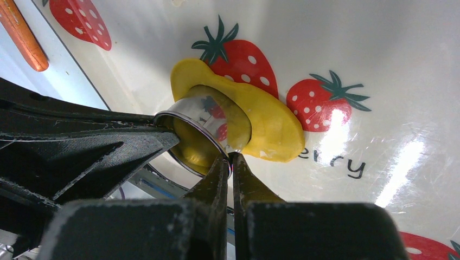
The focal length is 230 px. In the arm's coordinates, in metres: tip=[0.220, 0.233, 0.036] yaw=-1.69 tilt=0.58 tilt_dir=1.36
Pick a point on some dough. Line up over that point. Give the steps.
Dough: pixel (270, 127)
Going straight down, the gripper lands at: (242, 143)
Error right in the image ≈ 0.016 m
Error up in the image ≈ 0.020 m
Image right, in the arm's axes = (cos(yaw), sin(yaw)) = (cos(-1.69), sin(-1.69)) = (-0.119, -0.993)
Image up, in the arm's axes = (-sin(yaw), cos(yaw)) = (0.993, -0.119)
Move = error right · image right + error up · image up = 0.016 · (-0.119, -0.993) + 0.020 · (0.993, -0.119) = (0.018, -0.018) m
Target = tip + move = (0.220, 0.233) + (0.018, -0.018) = (0.238, 0.215) m
Distance to move = √(0.018² + (-0.018)²) = 0.025 m
Lined up before moving (within 0.02 m)? 0.025 ≥ 0.02, so no
